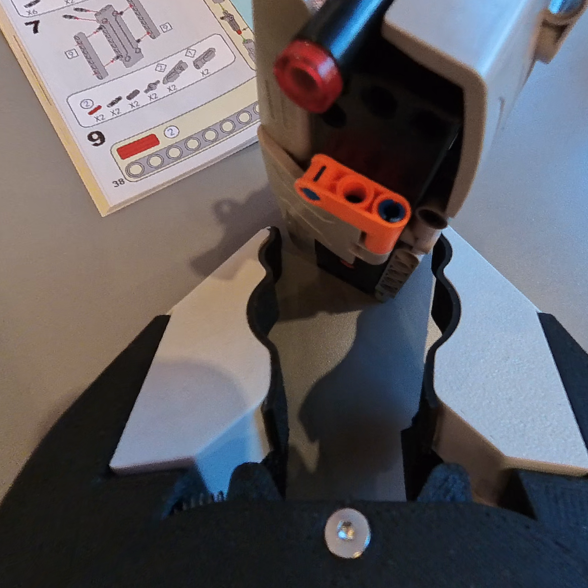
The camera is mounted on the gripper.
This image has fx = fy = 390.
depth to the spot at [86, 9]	7 inches
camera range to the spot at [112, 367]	3 inches
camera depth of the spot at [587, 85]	6 inches
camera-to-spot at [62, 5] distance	7 inches
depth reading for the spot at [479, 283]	4 inches
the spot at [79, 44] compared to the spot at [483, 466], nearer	the spot at [483, 466]
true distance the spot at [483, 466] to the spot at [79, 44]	9 inches
